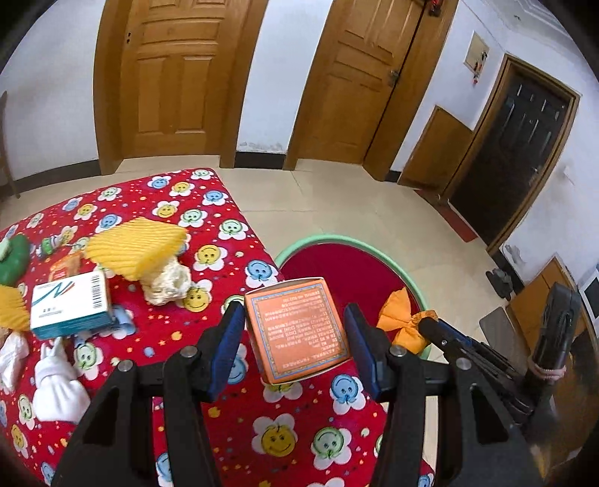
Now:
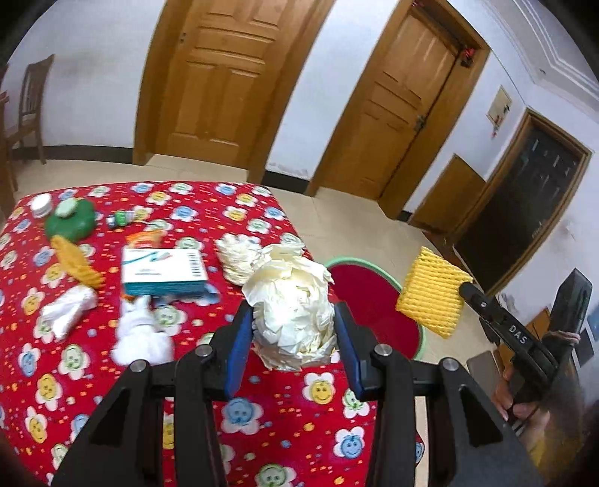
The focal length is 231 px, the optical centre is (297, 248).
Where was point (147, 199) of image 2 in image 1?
[74, 217]
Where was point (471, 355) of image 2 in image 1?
[481, 315]
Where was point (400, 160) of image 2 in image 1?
[379, 119]
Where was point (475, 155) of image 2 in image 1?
[458, 104]
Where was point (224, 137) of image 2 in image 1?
[189, 127]
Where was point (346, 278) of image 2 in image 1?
[322, 261]
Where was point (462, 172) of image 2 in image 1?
[446, 124]
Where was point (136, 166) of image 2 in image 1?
[104, 176]
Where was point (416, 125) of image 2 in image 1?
[391, 81]
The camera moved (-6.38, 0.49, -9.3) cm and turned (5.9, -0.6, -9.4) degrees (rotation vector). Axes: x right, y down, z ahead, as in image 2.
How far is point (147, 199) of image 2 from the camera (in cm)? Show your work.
Match in image 1: (74, 217)
Lens distortion: too large to triangulate
Depth ≈ 31.3 cm
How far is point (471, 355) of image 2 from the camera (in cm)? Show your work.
Match in image 1: (481, 315)
Lens distortion: too large to triangulate
Depth ≈ 110.3 cm
